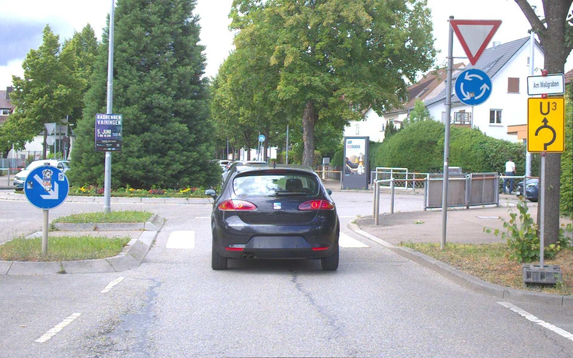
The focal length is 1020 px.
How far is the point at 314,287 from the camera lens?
1208 centimetres

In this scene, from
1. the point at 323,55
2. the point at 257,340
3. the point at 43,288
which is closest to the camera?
the point at 257,340

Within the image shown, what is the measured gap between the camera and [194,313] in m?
9.96

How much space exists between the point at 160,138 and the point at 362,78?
24.1 m

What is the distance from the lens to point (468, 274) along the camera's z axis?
12762 millimetres

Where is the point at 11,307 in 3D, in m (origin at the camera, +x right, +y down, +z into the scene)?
(-2.75, 1.32, 10.31)

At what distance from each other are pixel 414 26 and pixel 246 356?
5387cm

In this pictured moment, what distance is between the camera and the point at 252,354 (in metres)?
7.93

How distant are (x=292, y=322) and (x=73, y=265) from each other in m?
4.59

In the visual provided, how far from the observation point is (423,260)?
15.1 meters

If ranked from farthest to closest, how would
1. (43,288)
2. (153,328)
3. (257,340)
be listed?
1. (43,288)
2. (153,328)
3. (257,340)

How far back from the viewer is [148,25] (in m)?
37.2

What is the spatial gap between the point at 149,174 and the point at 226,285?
79.4ft

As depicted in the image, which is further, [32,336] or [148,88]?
[148,88]

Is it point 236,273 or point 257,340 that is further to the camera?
point 236,273

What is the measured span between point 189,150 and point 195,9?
554 cm

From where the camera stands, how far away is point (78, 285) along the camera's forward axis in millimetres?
12079

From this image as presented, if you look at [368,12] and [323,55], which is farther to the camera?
[323,55]

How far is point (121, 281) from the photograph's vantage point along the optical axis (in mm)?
12376

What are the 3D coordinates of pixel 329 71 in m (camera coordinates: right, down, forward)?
(2.54, -5.77, 57.33)

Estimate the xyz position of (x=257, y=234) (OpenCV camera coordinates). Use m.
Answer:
(-0.34, 0.75, 12.88)

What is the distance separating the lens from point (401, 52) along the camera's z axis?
6240cm

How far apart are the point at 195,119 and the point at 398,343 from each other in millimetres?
29339
